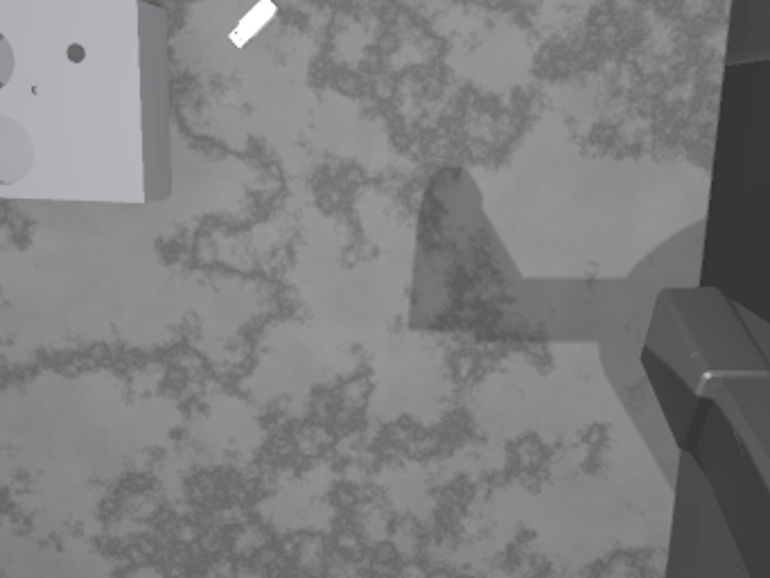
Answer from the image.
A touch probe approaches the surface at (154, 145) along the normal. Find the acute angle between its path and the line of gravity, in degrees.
90°
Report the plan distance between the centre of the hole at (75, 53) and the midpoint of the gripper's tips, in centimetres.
24 centimeters
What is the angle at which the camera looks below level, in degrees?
74°
